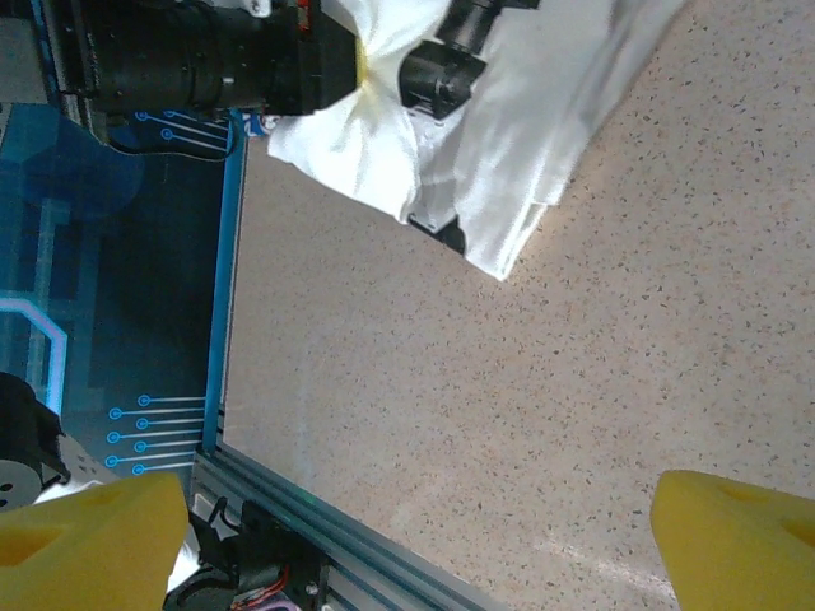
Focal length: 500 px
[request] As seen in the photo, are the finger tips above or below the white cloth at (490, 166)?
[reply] below
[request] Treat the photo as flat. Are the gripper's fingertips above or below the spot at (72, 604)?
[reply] above
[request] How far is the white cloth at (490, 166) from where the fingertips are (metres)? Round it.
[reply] 0.32 metres
